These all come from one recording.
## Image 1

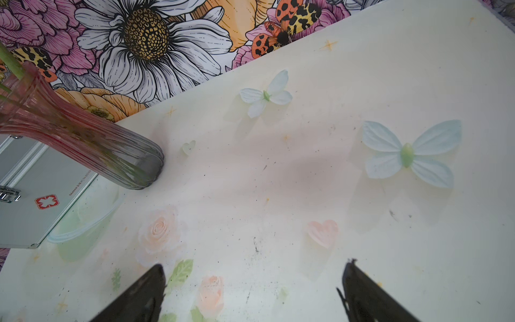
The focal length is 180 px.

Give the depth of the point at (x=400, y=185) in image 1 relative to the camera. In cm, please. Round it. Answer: The point at (x=400, y=185) in image 1 lies at roughly 22 centimetres from the camera.
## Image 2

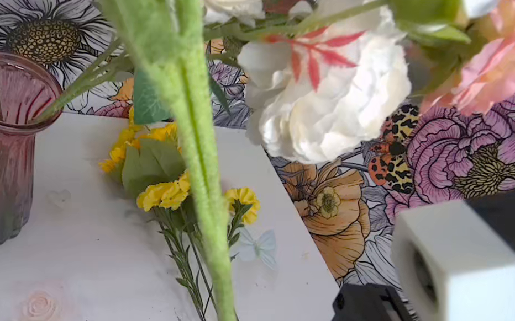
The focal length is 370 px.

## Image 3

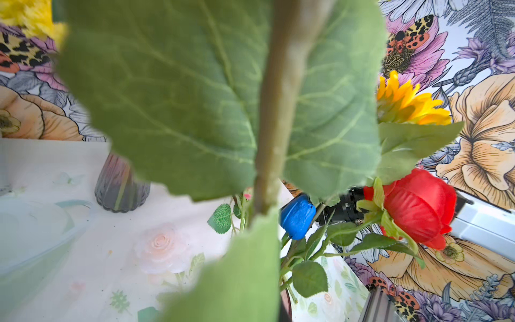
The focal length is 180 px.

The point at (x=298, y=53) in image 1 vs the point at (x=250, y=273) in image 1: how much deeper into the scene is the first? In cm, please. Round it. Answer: The point at (x=298, y=53) in image 1 is more remote from the camera than the point at (x=250, y=273) in image 1 by 12 centimetres.
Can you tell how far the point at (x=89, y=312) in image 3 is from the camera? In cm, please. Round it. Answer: The distance between the camera and the point at (x=89, y=312) in image 3 comes out to 27 centimetres.
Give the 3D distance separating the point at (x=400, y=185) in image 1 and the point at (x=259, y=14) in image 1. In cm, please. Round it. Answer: The real-world distance between the point at (x=400, y=185) in image 1 and the point at (x=259, y=14) in image 1 is approximately 37 centimetres.
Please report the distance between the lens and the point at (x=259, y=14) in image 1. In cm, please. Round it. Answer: The estimated depth of the point at (x=259, y=14) in image 1 from the camera is 35 centimetres.
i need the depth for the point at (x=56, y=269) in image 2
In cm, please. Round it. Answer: The camera sees the point at (x=56, y=269) in image 2 at a depth of 44 centimetres.
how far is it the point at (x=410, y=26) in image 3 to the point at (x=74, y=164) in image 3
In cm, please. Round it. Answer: Taking depth into account, the point at (x=410, y=26) in image 3 and the point at (x=74, y=164) in image 3 are 103 centimetres apart.
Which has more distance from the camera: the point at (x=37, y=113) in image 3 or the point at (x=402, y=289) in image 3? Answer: Of the point at (x=402, y=289) in image 3 and the point at (x=37, y=113) in image 3, the one farther from the camera is the point at (x=402, y=289) in image 3.
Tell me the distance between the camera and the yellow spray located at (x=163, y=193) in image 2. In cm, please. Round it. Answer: The estimated depth of the yellow spray located at (x=163, y=193) in image 2 from the camera is 52 centimetres.
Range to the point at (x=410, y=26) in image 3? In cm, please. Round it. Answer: The camera sees the point at (x=410, y=26) in image 3 at a depth of 58 centimetres.
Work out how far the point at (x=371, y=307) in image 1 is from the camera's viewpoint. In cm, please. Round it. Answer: The distance between the lens and the point at (x=371, y=307) in image 1 is 7 centimetres.
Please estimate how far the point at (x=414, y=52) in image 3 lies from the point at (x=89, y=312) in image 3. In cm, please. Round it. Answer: The segment joining the point at (x=414, y=52) in image 3 and the point at (x=89, y=312) in image 3 has a length of 99 centimetres.
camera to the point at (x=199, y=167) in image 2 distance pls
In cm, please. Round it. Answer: Measured from the camera, the point at (x=199, y=167) in image 2 is 11 centimetres away.
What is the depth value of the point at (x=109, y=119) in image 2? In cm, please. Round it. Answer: From where the picture was taken, the point at (x=109, y=119) in image 2 is about 67 centimetres away.
